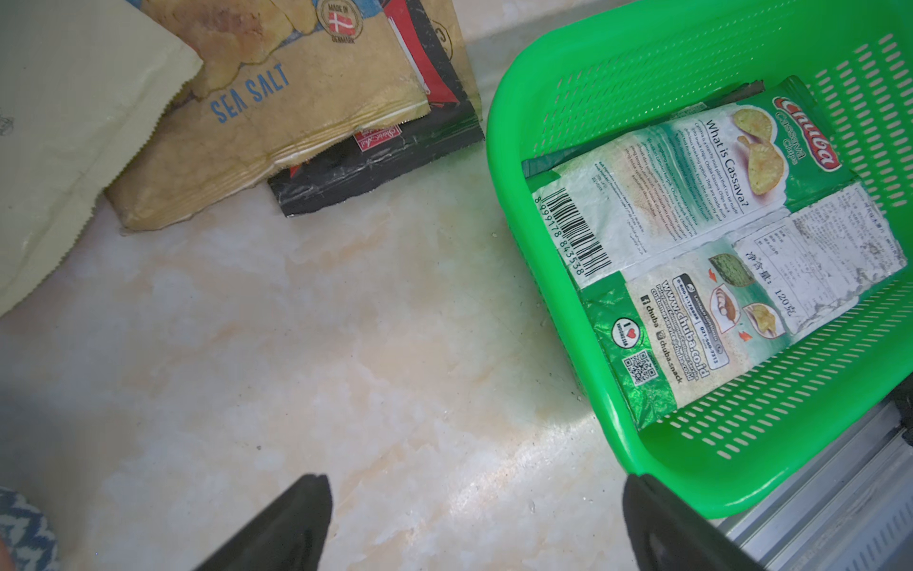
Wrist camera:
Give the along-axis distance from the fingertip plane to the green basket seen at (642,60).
0.179 m.
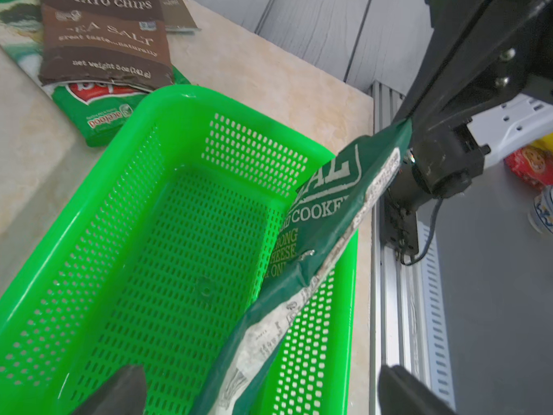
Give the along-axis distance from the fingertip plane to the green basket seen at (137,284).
0.168 m.
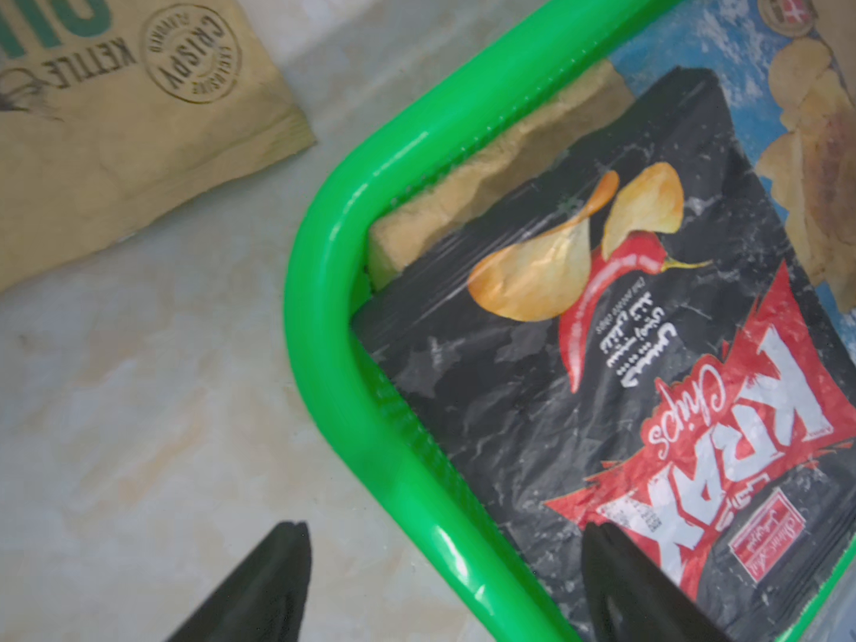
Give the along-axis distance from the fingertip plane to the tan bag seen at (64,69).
0.142 m.
